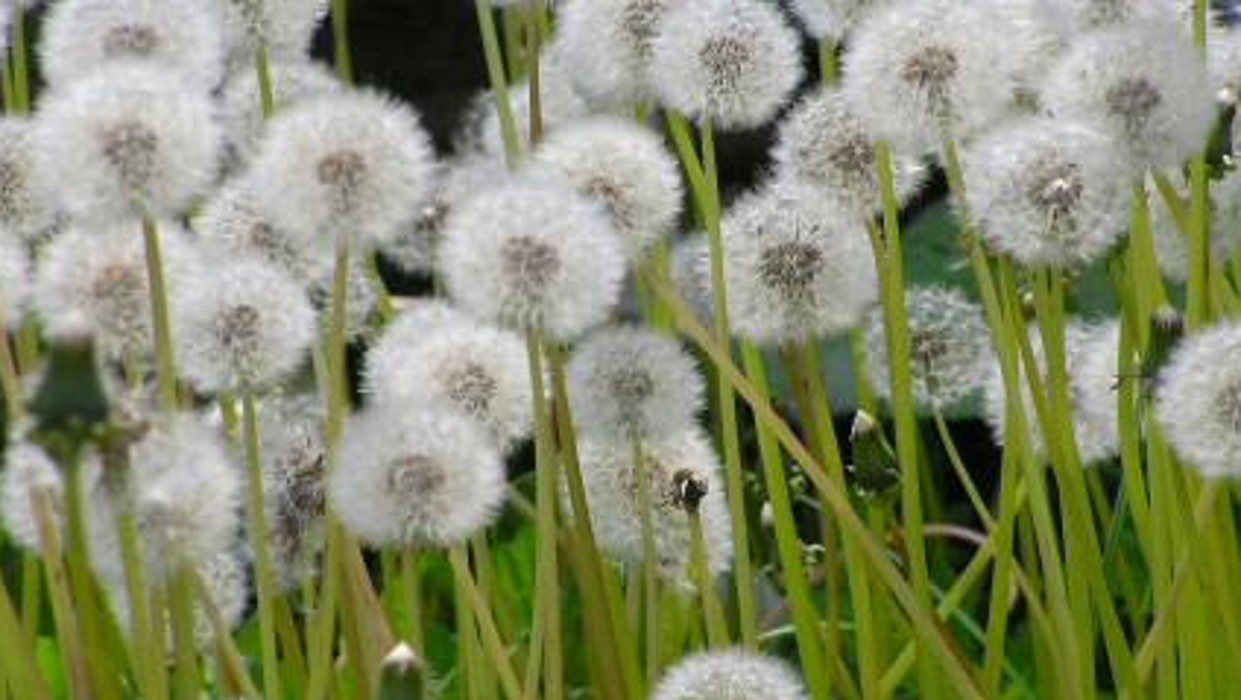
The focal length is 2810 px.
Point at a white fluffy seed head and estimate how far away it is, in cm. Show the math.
Location: (127, 144)
Edges: (33, 156), (220, 130)
Size in the image = √((220 - 33)² + (156 - 130)²) = 189 px
Real size ≈ 4.8 cm
Depth = focal length · real size / size in the image = 2810 · 4.8 / 189 = 71.4 cm
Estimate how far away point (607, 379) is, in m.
0.835
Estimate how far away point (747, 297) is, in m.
0.874
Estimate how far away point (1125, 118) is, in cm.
77.5
